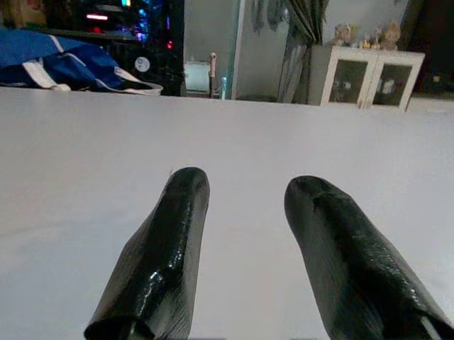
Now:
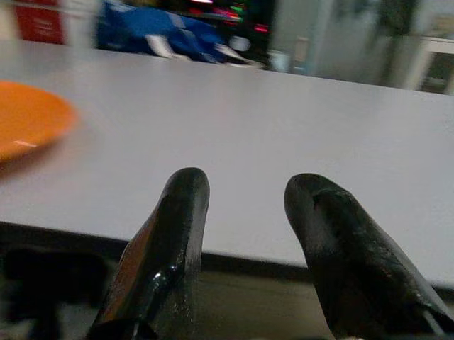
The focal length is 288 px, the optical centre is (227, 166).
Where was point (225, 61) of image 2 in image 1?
[124, 87]
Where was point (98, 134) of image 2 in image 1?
out of view
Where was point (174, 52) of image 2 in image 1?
[55, 81]
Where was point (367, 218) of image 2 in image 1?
on the gripper
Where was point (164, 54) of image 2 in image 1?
[45, 84]
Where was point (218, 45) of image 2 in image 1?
[116, 68]
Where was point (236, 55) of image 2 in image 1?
[136, 79]
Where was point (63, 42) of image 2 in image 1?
out of view
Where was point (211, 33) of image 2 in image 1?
[102, 56]
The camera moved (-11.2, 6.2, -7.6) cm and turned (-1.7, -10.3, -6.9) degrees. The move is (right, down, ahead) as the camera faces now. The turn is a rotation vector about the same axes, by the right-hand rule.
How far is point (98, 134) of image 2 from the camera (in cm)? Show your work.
Match in image 1: out of view, so can't triangulate
Estimated depth ≈ 27.1 cm
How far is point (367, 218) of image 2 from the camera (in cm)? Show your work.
Match in image 1: it moves with the camera, so can't triangulate
Estimated depth ≈ 6.9 cm
